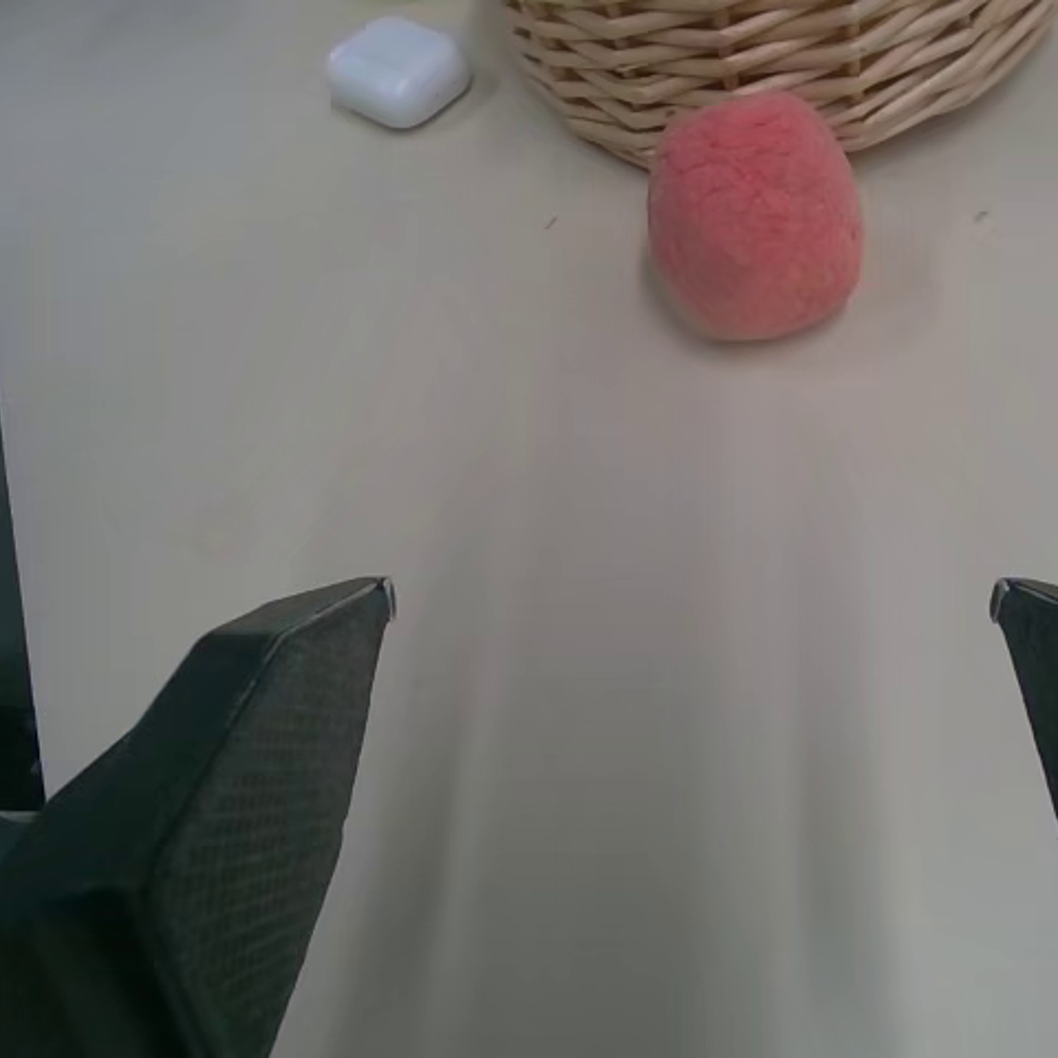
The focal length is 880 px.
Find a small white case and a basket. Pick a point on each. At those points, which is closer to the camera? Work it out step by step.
Small white case: at (395, 71), depth ≈ 32.5 cm
Basket: at (880, 67), depth ≈ 24.8 cm
Comparison: 24.8 < 32.5
Answer: basket
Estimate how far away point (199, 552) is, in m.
0.24
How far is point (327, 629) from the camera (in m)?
0.08
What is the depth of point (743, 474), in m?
0.23
